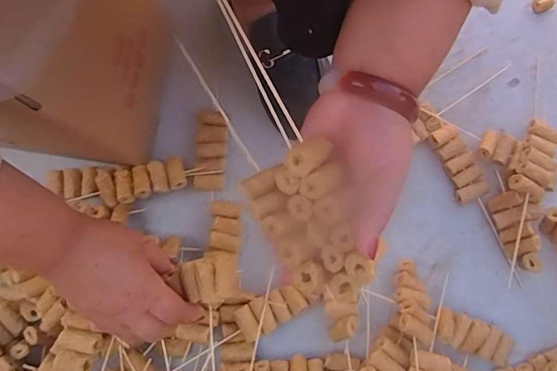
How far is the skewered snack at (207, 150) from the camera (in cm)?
54.9
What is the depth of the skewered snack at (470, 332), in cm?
48.6
